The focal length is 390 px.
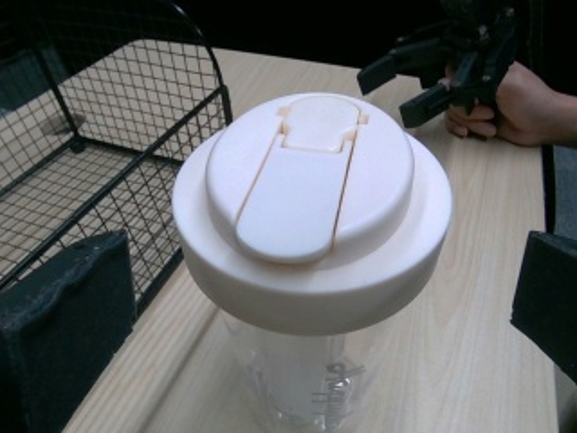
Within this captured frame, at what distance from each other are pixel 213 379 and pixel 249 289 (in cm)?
17.6

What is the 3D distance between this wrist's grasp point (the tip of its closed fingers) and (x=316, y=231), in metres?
0.022

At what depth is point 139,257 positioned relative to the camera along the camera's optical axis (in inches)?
12.46

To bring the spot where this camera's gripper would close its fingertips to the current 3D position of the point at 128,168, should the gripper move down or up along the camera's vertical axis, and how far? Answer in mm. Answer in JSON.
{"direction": "up", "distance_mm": 36}

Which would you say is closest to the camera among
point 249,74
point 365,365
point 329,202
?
point 329,202

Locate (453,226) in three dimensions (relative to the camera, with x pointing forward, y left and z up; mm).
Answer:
(330, -139, -8)

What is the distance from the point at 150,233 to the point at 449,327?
24.5cm

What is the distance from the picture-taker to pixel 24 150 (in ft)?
1.407

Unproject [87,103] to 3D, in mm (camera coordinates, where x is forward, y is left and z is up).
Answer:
(504, 260, 146)

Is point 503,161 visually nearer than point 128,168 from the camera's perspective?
No

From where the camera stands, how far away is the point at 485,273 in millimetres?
294

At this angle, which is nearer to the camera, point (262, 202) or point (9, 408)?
point (9, 408)

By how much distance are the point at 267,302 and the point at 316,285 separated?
14mm

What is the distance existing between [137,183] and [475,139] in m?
0.351

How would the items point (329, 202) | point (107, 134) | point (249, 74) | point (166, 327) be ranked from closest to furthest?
1. point (329, 202)
2. point (166, 327)
3. point (107, 134)
4. point (249, 74)

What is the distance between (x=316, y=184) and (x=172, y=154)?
345 millimetres

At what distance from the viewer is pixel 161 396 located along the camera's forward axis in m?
0.240

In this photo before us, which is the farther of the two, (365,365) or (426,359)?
(426,359)

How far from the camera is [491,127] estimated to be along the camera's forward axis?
0.400m

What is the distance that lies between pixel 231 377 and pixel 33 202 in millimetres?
267

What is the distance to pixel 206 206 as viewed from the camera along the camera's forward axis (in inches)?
4.36

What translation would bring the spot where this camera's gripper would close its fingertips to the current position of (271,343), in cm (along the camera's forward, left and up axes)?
(0.8, 1.5, -3.2)

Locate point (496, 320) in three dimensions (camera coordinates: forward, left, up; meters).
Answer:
(0.267, -0.143, -0.071)

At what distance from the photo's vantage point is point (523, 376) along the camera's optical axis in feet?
0.783

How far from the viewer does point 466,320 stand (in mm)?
268

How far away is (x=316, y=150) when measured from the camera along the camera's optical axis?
11.5 centimetres

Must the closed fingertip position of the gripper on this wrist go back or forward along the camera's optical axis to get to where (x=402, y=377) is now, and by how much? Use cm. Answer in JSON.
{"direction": "forward", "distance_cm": 12.9}
